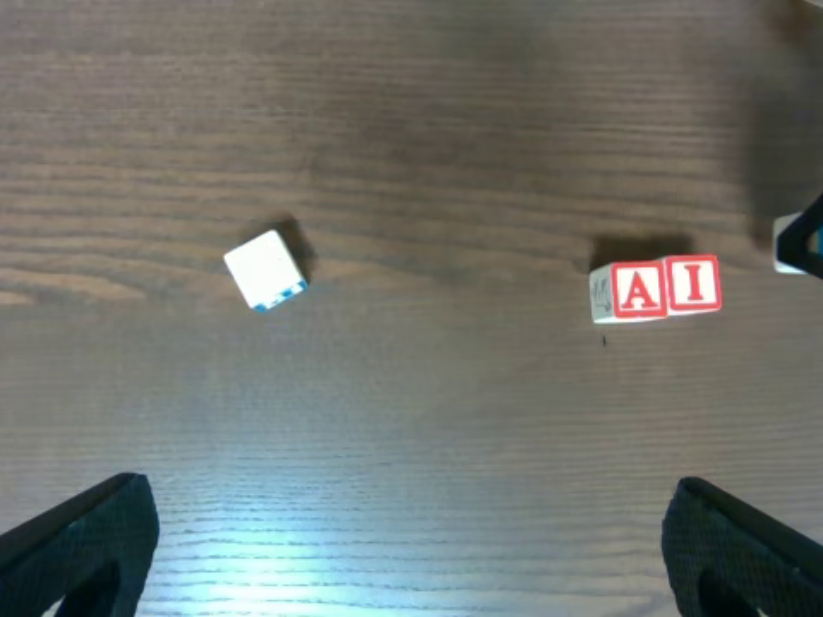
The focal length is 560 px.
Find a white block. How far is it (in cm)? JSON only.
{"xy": [693, 271], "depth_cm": 29.5}
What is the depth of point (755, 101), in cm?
33.9
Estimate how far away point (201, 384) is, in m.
0.303
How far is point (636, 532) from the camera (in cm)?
31.0
